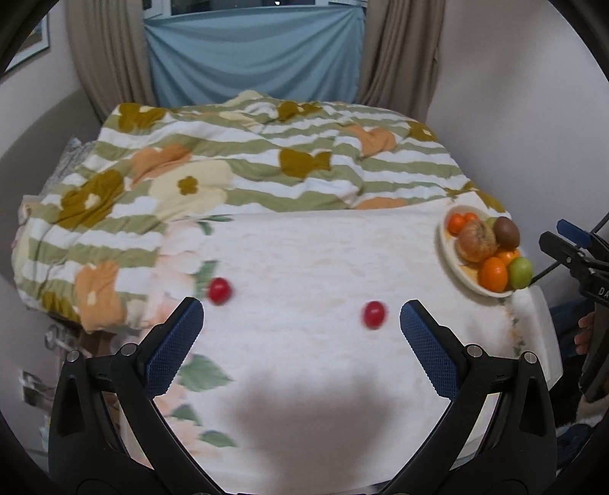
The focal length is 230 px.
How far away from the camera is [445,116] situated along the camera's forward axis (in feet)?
3.369

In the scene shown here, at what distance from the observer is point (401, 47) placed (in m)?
0.948

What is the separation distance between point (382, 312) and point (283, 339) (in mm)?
124

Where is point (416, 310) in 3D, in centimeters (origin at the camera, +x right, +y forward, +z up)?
(5.2, 9.5, -3.6)

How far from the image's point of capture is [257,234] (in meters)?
0.358

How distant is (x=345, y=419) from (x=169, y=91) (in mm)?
1714

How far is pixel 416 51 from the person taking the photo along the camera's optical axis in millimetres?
945

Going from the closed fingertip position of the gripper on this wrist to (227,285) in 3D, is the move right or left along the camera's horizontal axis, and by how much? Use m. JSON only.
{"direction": "left", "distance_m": 0.096}

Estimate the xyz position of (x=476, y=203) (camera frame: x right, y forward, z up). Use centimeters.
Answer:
(39.3, 42.1, 6.8)

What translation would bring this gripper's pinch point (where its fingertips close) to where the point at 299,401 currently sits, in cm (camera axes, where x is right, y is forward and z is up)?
(-0.3, 8.4, -15.4)

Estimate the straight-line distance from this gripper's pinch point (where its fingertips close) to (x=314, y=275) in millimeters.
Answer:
190

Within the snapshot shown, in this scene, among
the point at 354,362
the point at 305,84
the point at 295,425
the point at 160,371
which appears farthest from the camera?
the point at 305,84

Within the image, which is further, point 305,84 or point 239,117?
point 305,84

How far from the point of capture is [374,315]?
0.261m

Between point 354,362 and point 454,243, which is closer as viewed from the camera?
point 354,362

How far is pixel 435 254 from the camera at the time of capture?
1.139 ft

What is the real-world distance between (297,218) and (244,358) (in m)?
0.230

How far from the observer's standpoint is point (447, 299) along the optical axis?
0.970ft

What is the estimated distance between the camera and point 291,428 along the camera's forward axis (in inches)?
7.59

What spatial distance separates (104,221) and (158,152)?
0.316 meters

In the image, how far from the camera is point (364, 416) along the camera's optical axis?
201 mm

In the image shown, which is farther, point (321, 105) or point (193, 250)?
point (321, 105)

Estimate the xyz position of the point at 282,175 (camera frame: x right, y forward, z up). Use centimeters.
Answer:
(-6.6, 72.6, 18.1)

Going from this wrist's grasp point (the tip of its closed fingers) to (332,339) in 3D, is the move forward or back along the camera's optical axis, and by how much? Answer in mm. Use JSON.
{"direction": "forward", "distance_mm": 133}

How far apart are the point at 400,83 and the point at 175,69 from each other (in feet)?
4.611

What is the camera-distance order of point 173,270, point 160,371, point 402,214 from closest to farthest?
point 160,371
point 173,270
point 402,214

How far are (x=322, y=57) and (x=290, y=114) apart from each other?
1.835 feet
